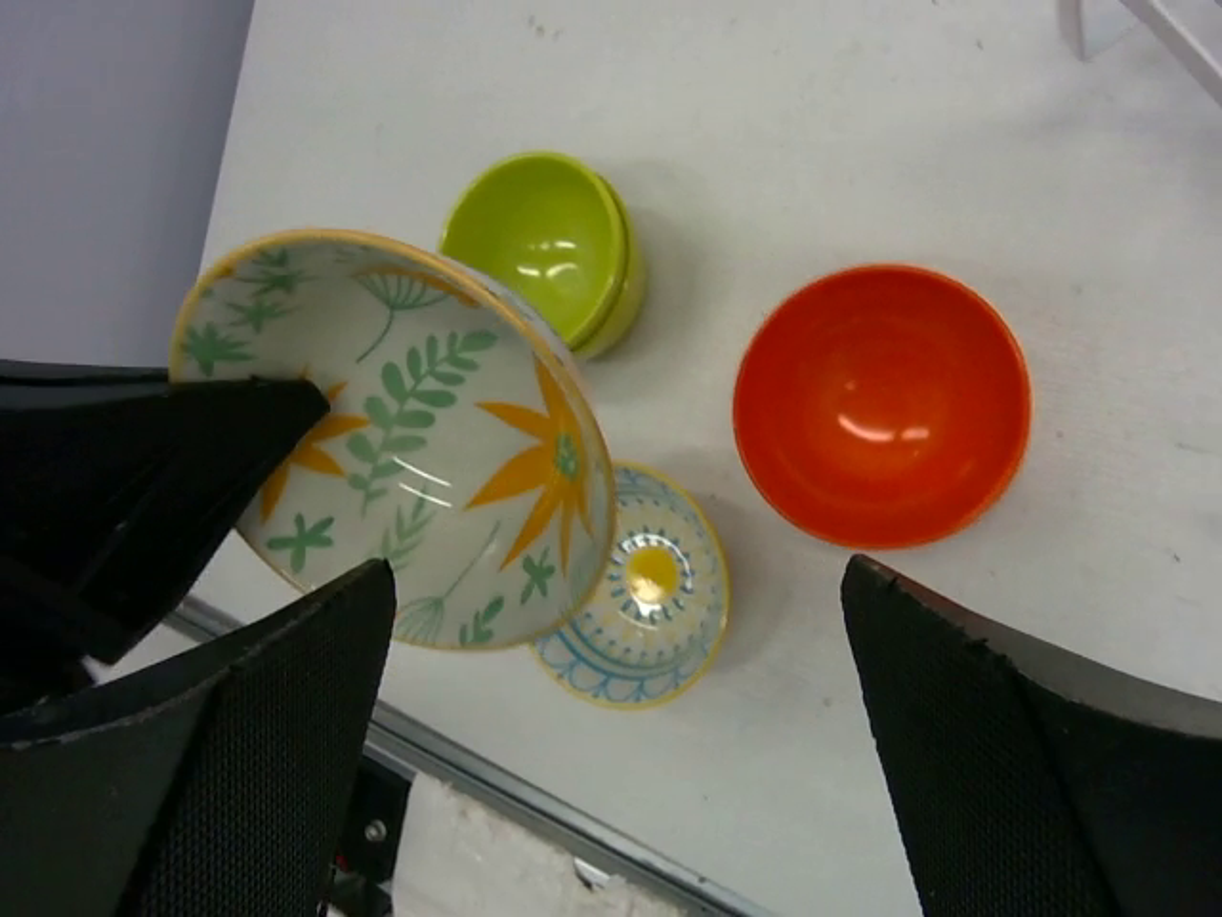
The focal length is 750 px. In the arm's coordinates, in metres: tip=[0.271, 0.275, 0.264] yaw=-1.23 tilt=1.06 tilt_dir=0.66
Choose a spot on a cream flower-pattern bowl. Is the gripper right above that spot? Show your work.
Cream flower-pattern bowl: at (455, 463)
Going straight down, the gripper lands at: (872, 550)
Gap right in the picture ≈ -0.085 m
Gap up in the picture ≈ 0.028 m
Picture right, in the arm's axes = (cos(yaw), sin(yaw)) = (cos(-1.23), sin(-1.23)) = (0.334, -0.942)
Picture up, in the arm's axes = (-sin(yaw), cos(yaw)) = (0.942, 0.334)
Move = gap right × picture right + gap up × picture up = -0.085 × (0.334, -0.942) + 0.028 × (0.942, 0.334) = (-0.002, 0.089) m
Goal = tip + move = (0.271, 0.275) + (-0.002, 0.089) = (0.269, 0.364) m
Length of the move = √((-0.002)² + 0.089²) = 0.089 m
Lined up (within 0.02 m)? 0.089 ≥ 0.02, so no
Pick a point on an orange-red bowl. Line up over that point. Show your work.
Orange-red bowl: at (884, 390)
Going straight down, the gripper lands at: (872, 550)
Gap right in the picture ≈ 0.015 m
Gap up in the picture ≈ 0.070 m
Picture right, in the arm's axes = (cos(yaw), sin(yaw)) = (cos(-1.23), sin(-1.23)) = (0.334, -0.942)
Picture up, in the arm's axes = (-sin(yaw), cos(yaw)) = (0.942, 0.334)
Move = gap right × picture right + gap up × picture up = 0.015 × (0.334, -0.942) + 0.070 × (0.942, 0.334) = (0.071, 0.009) m
Goal = tip + move = (0.271, 0.275) + (0.071, 0.009) = (0.342, 0.284) m
Length of the move = √(0.071² + 0.009²) = 0.072 m
Lined up to begin with (within 0.02 m)? 0.072 ≥ 0.02, so no
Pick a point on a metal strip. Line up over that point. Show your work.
Metal strip: at (401, 744)
Going straight down, the gripper lands at: (872, 550)
Gap right in the picture ≈ -0.306 m
Gap up in the picture ≈ -0.129 m
Picture right, in the arm's axes = (cos(yaw), sin(yaw)) = (cos(-1.23), sin(-1.23)) = (0.334, -0.942)
Picture up, in the arm's axes = (-sin(yaw), cos(yaw)) = (0.942, 0.334)
Move = gap right × picture right + gap up × picture up = -0.306 × (0.334, -0.942) + (-0.129) × (0.942, 0.334) = (-0.224, 0.245) m
Goal = tip + move = (0.271, 0.275) + (-0.224, 0.245) = (0.047, 0.520) m
Length of the move = √((-0.224)² + 0.245²) = 0.332 m
Lined up to begin with (within 0.02 m)? 0.332 ≥ 0.02, so no
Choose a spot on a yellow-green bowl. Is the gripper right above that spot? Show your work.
Yellow-green bowl: at (537, 224)
Going straight down, the gripper lands at: (872, 550)
Gap right in the picture ≈ -0.179 m
Gap up in the picture ≈ 0.191 m
Picture right, in the arm's axes = (cos(yaw), sin(yaw)) = (cos(-1.23), sin(-1.23)) = (0.334, -0.942)
Picture up, in the arm's axes = (-sin(yaw), cos(yaw)) = (0.942, 0.334)
Move = gap right × picture right + gap up × picture up = -0.179 × (0.334, -0.942) + 0.191 × (0.942, 0.334) = (0.120, 0.232) m
Goal = tip + move = (0.271, 0.275) + (0.120, 0.232) = (0.391, 0.507) m
Length of the move = √(0.120² + 0.232²) = 0.261 m
Lined up (within 0.02 m)? 0.261 ≥ 0.02, so no
